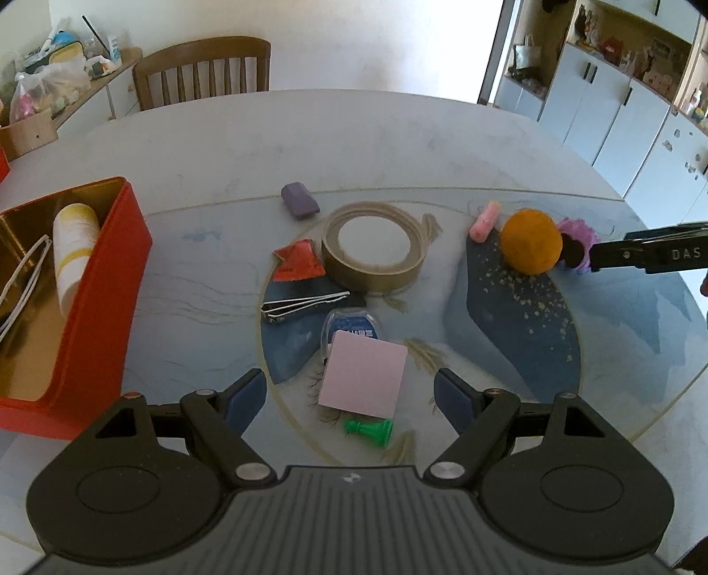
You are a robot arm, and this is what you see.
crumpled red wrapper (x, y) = (x=299, y=262)
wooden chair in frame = yes
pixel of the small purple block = (x=300, y=200)
